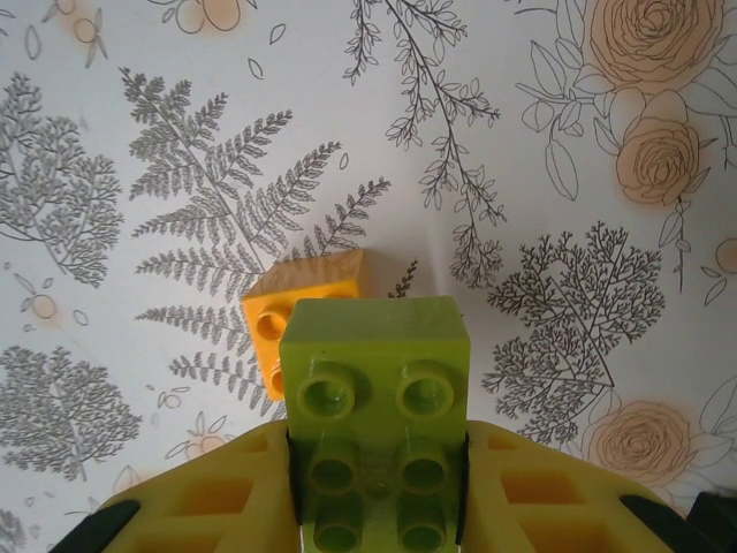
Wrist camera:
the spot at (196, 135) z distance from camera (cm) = 14.5
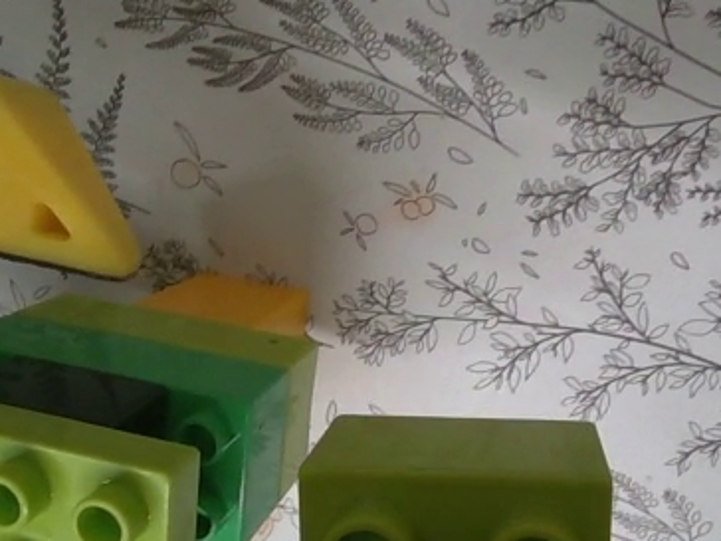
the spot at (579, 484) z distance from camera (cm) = 7.3
